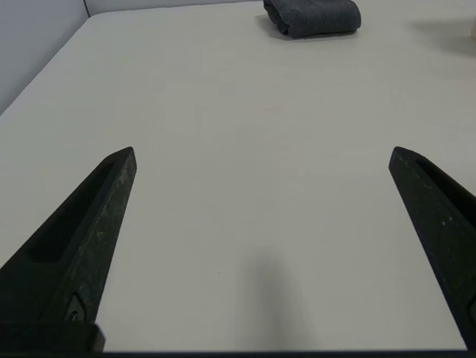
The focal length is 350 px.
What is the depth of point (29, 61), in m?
0.42
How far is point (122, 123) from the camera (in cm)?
33.0
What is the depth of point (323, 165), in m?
0.26
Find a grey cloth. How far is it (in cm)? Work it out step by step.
Pixel: (312, 11)
Endpoints: (269, 15), (357, 7)
Size in the image = sqrt((357 - 269)^2 + (15 - 7)^2) = 88 px
True size: about 11.6 cm
Distance from the camera = focal length * true size / size in the image = 350 * 11.6 / 88 = 46.1 cm
